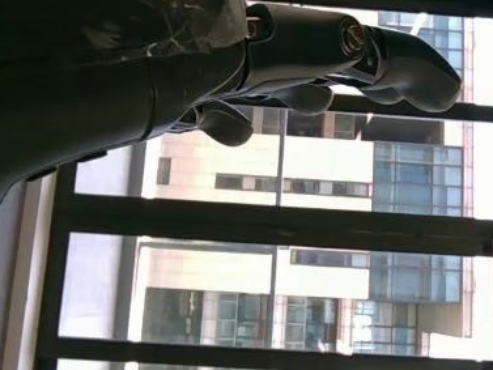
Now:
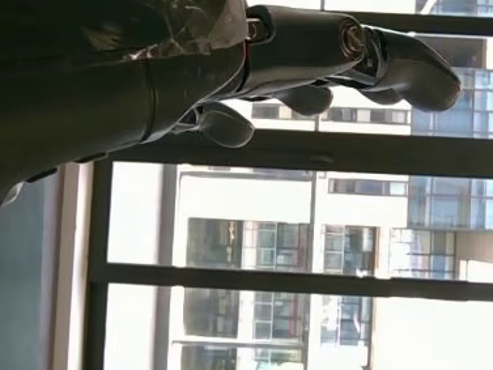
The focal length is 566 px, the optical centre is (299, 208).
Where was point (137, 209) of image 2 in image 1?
[93, 281]
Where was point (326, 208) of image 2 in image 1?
[287, 279]
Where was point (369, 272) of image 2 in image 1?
[331, 345]
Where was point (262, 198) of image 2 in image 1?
[222, 268]
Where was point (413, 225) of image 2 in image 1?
[375, 297]
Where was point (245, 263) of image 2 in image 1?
[204, 335]
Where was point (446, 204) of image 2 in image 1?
[407, 276]
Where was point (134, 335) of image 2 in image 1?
out of view
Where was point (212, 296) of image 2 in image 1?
[169, 369]
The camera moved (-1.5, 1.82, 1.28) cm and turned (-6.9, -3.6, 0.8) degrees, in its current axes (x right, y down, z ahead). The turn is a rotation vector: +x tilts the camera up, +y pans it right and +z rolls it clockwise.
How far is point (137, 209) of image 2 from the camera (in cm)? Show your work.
Same point in image 1: (93, 281)
Lens distortion: small
Corrected for the turn = (93, 281) rotated by (6.9, 3.6, -0.8) degrees = (135, 214)
Parallax in y = 214 − 209 = 5 px, too small to triangulate
Depth ≈ 227.8 cm
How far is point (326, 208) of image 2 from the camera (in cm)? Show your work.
Same point in image 1: (287, 279)
Lens distortion: small
Corrected for the turn = (287, 279) rotated by (6.9, 3.6, -0.8) degrees = (323, 210)
Parallax in x = 323 − 326 = -3 px, too small to triangulate
Depth ≈ 226.0 cm
